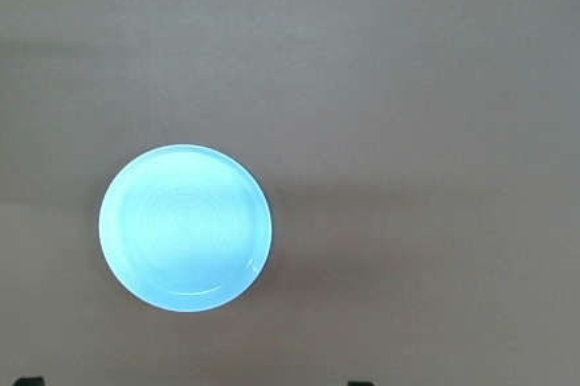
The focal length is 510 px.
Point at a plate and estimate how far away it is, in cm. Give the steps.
Position in the image: (186, 226)
Opposite edges: (99, 228), (270, 228)
Apparent span = 270 - 99 = 171 px
True span ≈ 18.5 cm
Depth = focal length * true span / apparent span = 510 * 18.5 / 171 = 55.2 cm
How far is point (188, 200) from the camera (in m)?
0.561
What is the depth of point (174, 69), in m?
0.534
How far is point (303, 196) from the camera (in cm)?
55.8
